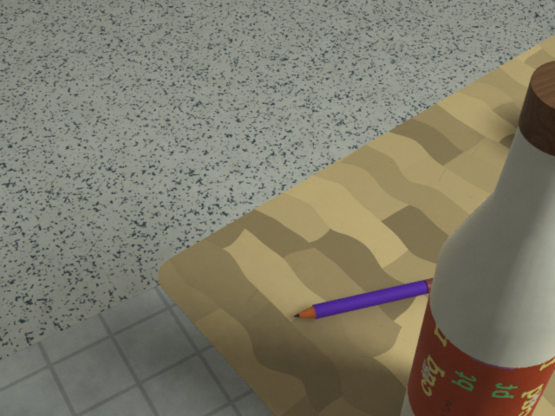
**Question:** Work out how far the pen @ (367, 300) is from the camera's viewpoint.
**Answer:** 45.3 cm.

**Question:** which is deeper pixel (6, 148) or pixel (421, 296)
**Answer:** Pixel (6, 148).

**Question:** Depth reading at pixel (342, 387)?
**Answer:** 42.1 cm.

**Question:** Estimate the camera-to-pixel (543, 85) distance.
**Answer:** 23.5 cm.

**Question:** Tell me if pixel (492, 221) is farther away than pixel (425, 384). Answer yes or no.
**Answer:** No.

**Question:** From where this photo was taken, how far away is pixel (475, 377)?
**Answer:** 30.9 cm.

